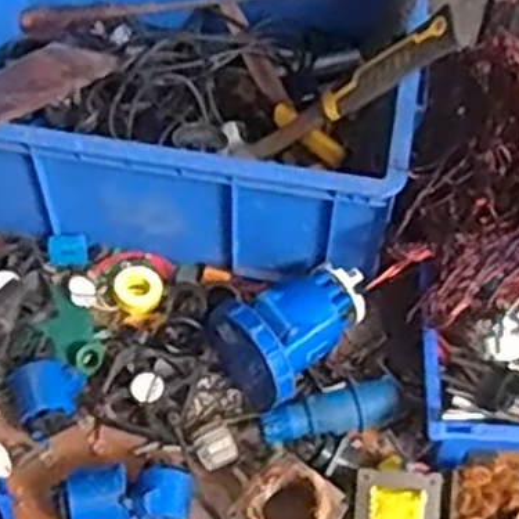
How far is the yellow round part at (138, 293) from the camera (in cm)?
93.9
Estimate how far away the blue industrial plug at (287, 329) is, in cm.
89.7
